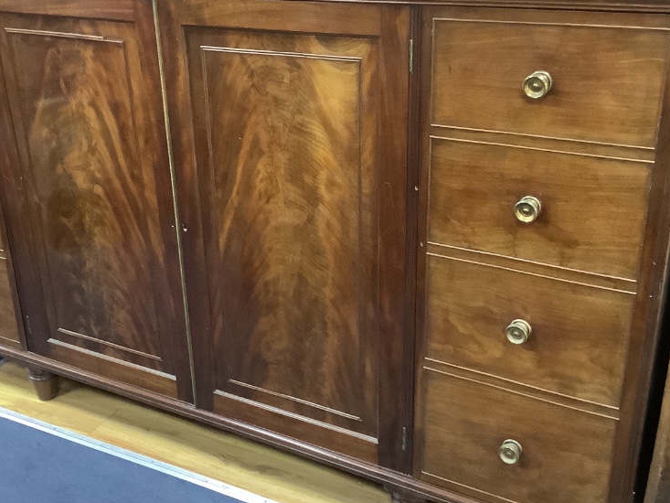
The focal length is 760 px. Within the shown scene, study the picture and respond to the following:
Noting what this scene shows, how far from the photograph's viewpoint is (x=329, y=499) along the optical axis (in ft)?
5.16

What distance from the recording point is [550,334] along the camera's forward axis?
120 centimetres

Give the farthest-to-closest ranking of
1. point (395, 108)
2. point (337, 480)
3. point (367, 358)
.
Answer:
point (337, 480), point (367, 358), point (395, 108)

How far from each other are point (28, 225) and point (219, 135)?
22.5 inches

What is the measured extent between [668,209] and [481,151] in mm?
264

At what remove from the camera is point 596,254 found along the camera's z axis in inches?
44.0

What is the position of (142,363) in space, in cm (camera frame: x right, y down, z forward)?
(-42, 25, 165)

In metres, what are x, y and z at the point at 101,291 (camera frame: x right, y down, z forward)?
(-0.51, 0.09, 1.62)

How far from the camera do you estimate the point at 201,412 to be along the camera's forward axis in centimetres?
161

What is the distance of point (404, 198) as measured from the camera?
1.22 metres

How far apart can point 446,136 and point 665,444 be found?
0.54m

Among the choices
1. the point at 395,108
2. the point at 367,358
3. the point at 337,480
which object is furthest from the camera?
the point at 337,480

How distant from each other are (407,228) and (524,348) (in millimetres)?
265

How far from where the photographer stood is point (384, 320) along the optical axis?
133 centimetres

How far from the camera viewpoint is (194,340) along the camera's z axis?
5.09 feet

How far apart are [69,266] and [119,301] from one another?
0.47ft

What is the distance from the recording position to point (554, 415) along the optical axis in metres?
1.25

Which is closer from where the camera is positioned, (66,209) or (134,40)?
(134,40)

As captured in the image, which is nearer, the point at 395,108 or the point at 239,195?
the point at 395,108

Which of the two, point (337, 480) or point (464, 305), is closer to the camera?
point (464, 305)

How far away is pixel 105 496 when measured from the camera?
157 centimetres

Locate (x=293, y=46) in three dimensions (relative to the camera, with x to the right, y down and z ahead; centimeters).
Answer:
(-7, -33, 121)

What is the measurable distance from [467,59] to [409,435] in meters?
0.68
